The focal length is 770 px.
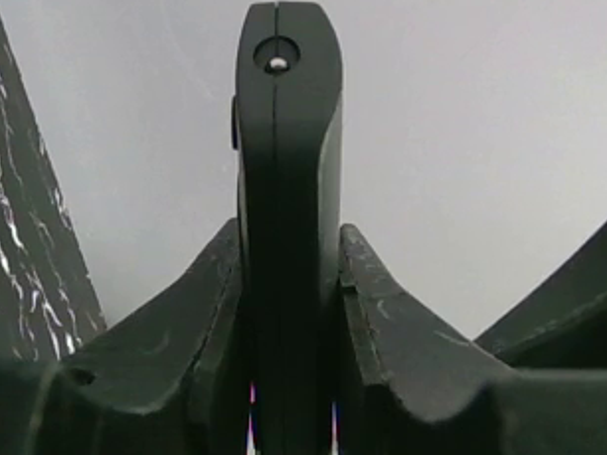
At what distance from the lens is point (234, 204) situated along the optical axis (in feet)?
2.556

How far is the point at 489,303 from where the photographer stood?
2.670 feet

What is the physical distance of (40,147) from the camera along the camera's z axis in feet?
2.197

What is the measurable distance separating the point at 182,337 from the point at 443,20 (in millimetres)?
687

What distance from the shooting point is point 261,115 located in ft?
0.295

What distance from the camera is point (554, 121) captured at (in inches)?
29.81

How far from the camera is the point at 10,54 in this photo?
65.2 cm

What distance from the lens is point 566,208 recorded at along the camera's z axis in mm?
784

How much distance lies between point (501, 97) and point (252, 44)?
0.692 meters

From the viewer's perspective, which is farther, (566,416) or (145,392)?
(145,392)

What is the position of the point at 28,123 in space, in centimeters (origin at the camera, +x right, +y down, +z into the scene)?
(-23.7, -9.0, 65.7)

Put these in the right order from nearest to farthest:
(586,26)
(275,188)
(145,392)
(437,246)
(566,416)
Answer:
(566,416), (145,392), (275,188), (586,26), (437,246)

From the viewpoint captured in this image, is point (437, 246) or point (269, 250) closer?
point (269, 250)

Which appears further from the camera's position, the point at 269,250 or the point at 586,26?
the point at 586,26

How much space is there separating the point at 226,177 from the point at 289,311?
0.677 meters

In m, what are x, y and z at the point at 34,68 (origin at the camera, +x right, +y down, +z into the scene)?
(-0.252, -0.149, 0.708)

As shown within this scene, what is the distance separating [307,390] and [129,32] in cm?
67.4

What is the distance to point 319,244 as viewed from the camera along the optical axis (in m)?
0.095

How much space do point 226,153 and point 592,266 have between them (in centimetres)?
57.0

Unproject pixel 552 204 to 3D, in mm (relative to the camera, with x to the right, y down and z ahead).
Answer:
(252, -24, 783)

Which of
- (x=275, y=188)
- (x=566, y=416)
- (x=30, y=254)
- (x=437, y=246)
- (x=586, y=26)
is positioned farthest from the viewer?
(x=437, y=246)

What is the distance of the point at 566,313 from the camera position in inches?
8.45

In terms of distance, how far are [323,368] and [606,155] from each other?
72.9 cm
